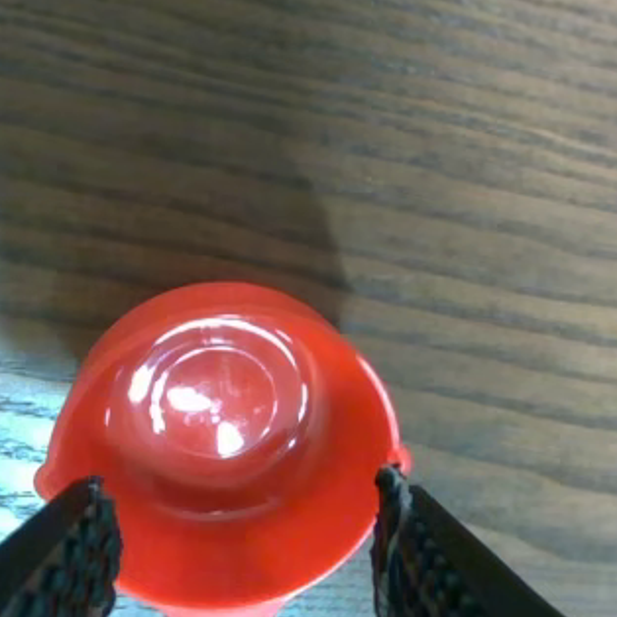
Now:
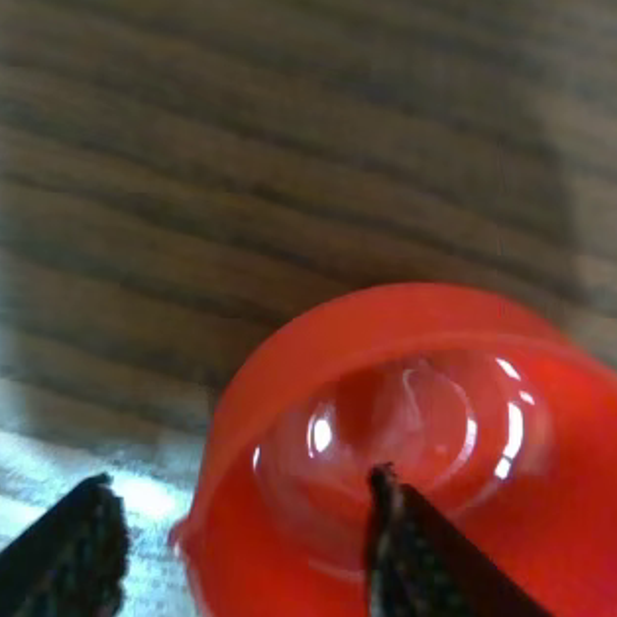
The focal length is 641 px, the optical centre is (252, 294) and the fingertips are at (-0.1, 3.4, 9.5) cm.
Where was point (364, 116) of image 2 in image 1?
[163, 170]
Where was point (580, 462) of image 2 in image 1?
[343, 411]
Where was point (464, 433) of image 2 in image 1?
[268, 395]
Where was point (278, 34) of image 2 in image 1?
[93, 117]
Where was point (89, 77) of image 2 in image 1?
out of view
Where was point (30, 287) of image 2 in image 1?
out of view
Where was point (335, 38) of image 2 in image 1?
[134, 118]
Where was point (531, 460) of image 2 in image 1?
[320, 410]
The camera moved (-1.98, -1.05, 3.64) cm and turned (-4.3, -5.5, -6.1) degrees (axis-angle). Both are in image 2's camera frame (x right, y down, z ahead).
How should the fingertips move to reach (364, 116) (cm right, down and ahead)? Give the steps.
Match in image 1: (163, 170)
Lens distortion: small
With the camera's turn undone = (163, 170) rotated by (4.3, 5.5, 6.1) degrees = (240, 115)
Disparity in x = 240 - 364 = -124 px
Pixels from centre = 240 - 252 = -12 px
Depth = (focal length × move right - pixels from centre × move ahead) / disparity = (641 × (-1.98) - (-12) × 3.64) / (-124) = (-1269.18 - (-43.68)) / (-124) = -1225.5 / (-124) = 9.9 cm
Right of the camera = (x - centre x) × depth / focal length = (364 - 252) × 9.9 / 641 = 1.7 cm
Down from the camera = (y - centre y) × depth / focal length = (116 - 294) × 9.9 / 641 = -2.7 cm
From the fingertips = (right, down, depth) - fingertips = (1.7, -2.7, 9.9) - (-0.1, 3.4, 9.5) = (1.8, -6.1, 0.4) cm
Between the fingers? no
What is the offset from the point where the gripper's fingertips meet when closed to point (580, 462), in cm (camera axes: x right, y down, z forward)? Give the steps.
Match in image 1: (343, 411)
Lens distortion: small
With the camera's turn undone = (343, 411) rotated by (4.3, 5.5, 6.1) degrees = (395, 376)
Disparity in x = 395 - 580 = -185 px
Pixels from centre = 395 - 252 = 143 px
Depth = (focal length × move right - pixels from centre × move ahead) / disparity = (641 × (-1.98) - 143 × 3.64) / (-185) = (-1269.18 - 520.52) / (-185) = -1789.7 / (-185) = 9.7 cm
Right of the camera = (x - centre x) × depth / focal length = (580 - 252) × 9.7 / 641 = 5.0 cm
Down from the camera = (y - centre y) × depth / focal length = (462 - 294) × 9.7 / 641 = 2.5 cm
From the fingertips = (right, down, depth) - fingertips = (5.0, 2.5, 9.7) - (-0.1, 3.4, 9.5) = (5.1, -0.9, 0.2) cm
Between the fingers? no
